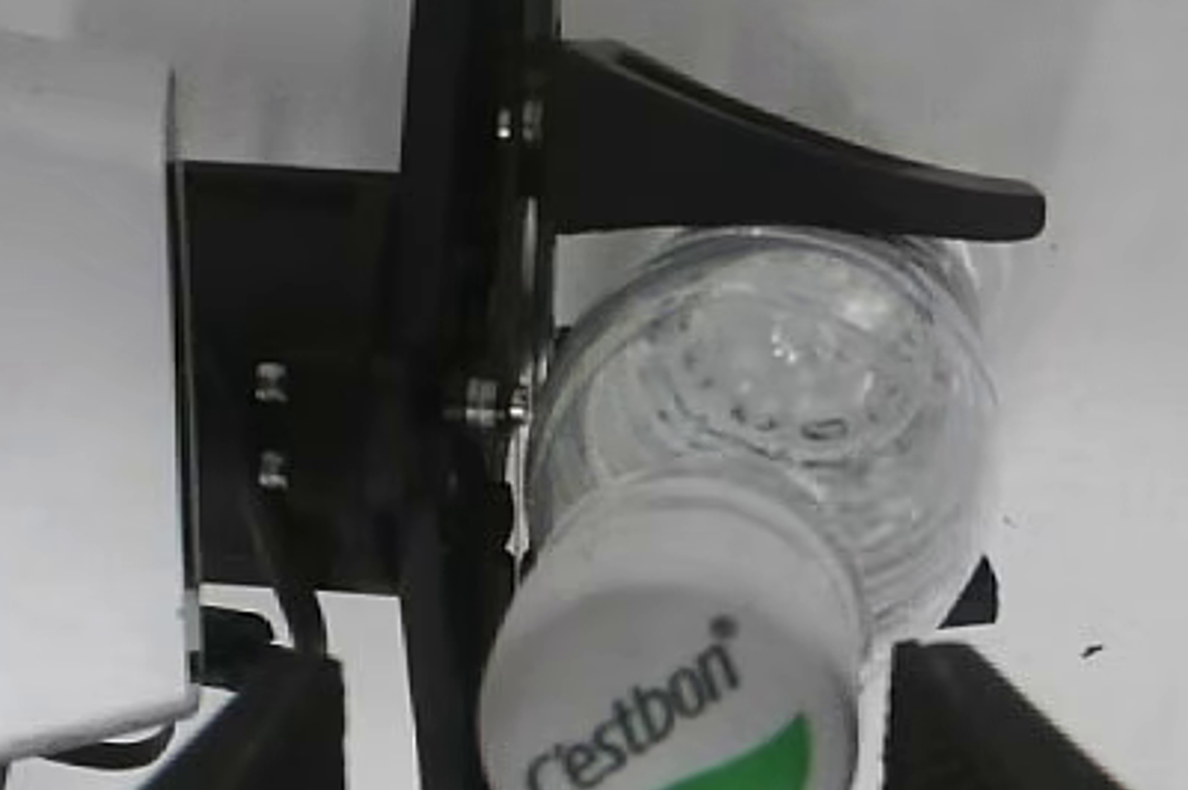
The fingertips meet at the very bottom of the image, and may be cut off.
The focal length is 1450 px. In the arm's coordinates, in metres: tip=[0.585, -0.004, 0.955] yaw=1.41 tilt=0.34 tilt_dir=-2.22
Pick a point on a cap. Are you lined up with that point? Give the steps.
Cap: at (672, 723)
Where the gripper would land: (620, 755)
Gap right in the picture ~ 0.005 m
Gap up in the picture ~ 0.004 m
Picture right, in the arm's axes = (cos(yaw), sin(yaw)) = (cos(1.41), sin(1.41)) = (0.160, 0.987)
Picture up, in the arm's axes = (-sin(yaw), cos(yaw)) = (-0.987, 0.160)
Move = gap right * picture right + gap up * picture up = 0.005 * (0.160, 0.987) + 0.004 * (-0.987, 0.160) = (-0.003, 0.006) m
New position = tip + move = (0.585, -0.004) + (-0.003, 0.006) = (0.582, 0.002) m
Length of the move = sqrt((-0.003)**2 + 0.006**2) = 0.007 m
Lined up (within 0.02 m)? 0.007 < 0.02, so yes
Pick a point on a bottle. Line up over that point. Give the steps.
Bottle: at (791, 402)
Where the gripper would land: (620, 755)
Gap right in the picture ~ 0.003 m
Gap up in the picture ~ 0.015 m
Picture right, in the arm's axes = (cos(yaw), sin(yaw)) = (cos(1.41), sin(1.41)) = (0.160, 0.987)
Picture up, in the arm's axes = (-sin(yaw), cos(yaw)) = (-0.987, 0.160)
Move = gap right * picture right + gap up * picture up = 0.003 * (0.160, 0.987) + 0.015 * (-0.987, 0.160) = (-0.014, 0.005) m
New position = tip + move = (0.585, -0.004) + (-0.014, 0.005) = (0.571, 0.001) m
Length of the move = sqrt((-0.014)**2 + 0.005**2) = 0.015 m
Already lined up (within 0.02 m)? 0.015 < 0.02, so yes
